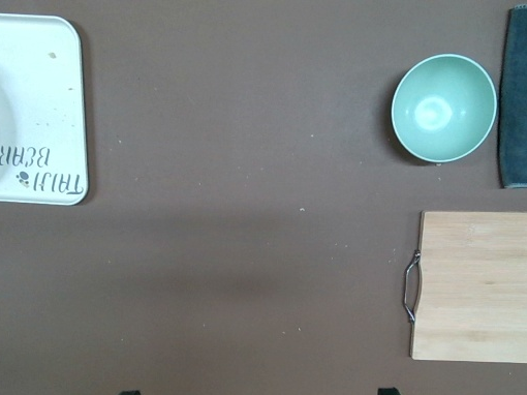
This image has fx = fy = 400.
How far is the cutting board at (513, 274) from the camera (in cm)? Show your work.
Physical span ≈ 23.8 cm
Edge pixels: (513, 213), (513, 362)
Apparent span = 362 - 213 = 149 px
Distance from the camera = focal length · physical span / apparent span = 400 · 23.8 / 149 = 63.9 cm
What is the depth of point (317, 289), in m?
0.63
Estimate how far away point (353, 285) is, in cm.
62.7
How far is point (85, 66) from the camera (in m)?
0.58
